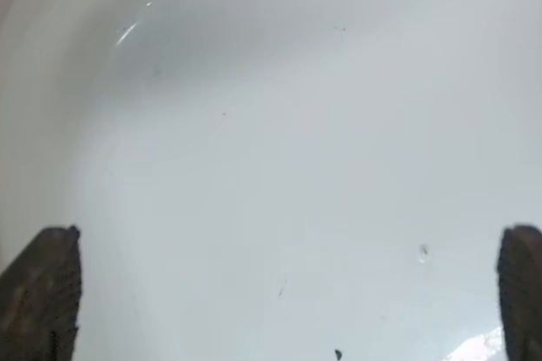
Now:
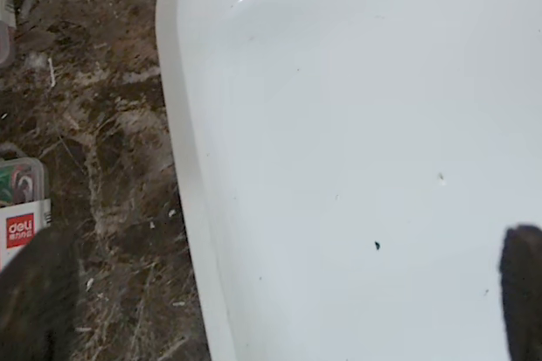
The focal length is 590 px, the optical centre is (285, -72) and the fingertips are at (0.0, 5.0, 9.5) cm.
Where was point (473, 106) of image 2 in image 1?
[467, 148]
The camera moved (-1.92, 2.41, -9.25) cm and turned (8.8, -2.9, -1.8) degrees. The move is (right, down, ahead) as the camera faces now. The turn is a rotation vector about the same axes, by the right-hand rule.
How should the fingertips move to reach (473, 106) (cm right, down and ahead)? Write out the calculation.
Match in image 1: (467, 148)
Lens distortion: small
With the camera's turn undone = (467, 148) rotated by (-8.8, 2.9, 1.8) degrees = (506, 270)
Parallax in y = 270 - 106 = 164 px
Pixels from centre = 270 - (-72) = 342 px
Depth = (focal length · move down - pixels from centre · move ahead) / parallax = (590 · 2.41 - 342 · (-9.25)) / 164 = (1421.9 - (-3163.5)) / 164 = 4585.4 / 164 = 28.0 cm
Right of the camera ≈ 8.9 cm
Down from the camera ≈ 7.9 cm
Offset = (right, down, depth) - fingertips = (8.9, 7.9, 28.0) - (0.0, 5.0, 9.5) = (8.9, 2.9, 18.5) cm
Between the fingers? no
